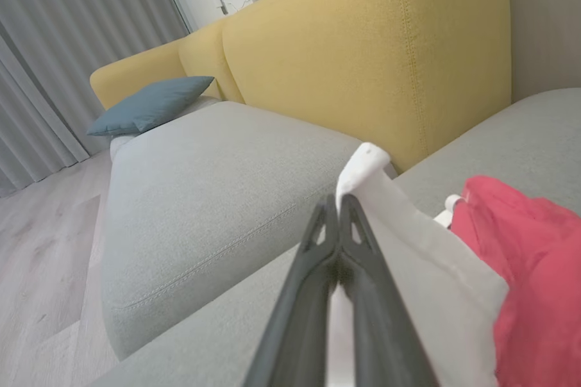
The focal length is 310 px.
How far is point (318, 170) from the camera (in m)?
0.58
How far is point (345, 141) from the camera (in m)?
0.67
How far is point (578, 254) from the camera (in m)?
0.21
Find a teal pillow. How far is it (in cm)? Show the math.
Pixel: (147, 109)
Edges: (93, 135), (211, 76)
Size in the image = √((211 - 93)² + (135 - 76)²) = 132 px
Real size ≈ 61.3 cm
Depth = focal length · real size / size in the image = 310 · 61.3 / 132 = 144.0 cm
